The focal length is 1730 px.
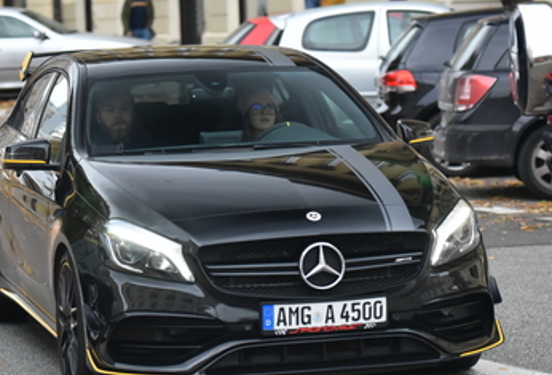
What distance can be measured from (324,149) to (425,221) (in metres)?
0.96

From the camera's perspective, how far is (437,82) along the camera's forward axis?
615 inches

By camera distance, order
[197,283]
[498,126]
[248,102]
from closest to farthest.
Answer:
1. [197,283]
2. [248,102]
3. [498,126]

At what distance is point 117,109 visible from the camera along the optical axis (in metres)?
7.79

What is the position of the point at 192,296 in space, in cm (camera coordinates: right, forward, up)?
(-31, 651, -41)

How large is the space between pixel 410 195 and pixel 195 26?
3002cm

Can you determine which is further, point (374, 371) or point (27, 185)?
point (27, 185)

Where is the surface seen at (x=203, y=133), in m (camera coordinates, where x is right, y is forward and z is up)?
(-0.32, 7.74, 0.24)

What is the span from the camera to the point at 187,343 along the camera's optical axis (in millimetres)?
6583

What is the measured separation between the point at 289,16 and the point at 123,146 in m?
10.9

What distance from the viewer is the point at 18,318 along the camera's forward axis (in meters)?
9.45

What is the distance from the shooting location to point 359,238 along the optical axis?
6.61 metres

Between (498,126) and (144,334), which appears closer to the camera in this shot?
(144,334)

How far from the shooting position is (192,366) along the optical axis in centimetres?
657

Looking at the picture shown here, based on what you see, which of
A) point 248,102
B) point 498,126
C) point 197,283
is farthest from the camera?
point 498,126

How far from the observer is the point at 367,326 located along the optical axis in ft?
21.7

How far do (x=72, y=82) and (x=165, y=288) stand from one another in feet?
5.98

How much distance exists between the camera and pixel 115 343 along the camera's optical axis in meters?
6.67

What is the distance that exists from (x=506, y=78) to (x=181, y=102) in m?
6.63

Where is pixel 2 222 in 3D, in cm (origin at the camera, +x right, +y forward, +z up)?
(-139, 877, -18)

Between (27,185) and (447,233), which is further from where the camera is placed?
(27,185)

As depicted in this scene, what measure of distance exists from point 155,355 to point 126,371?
0.13 meters

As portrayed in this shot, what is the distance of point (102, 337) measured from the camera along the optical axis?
669cm
